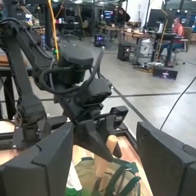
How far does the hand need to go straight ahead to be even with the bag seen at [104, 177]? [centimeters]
22.0cm.
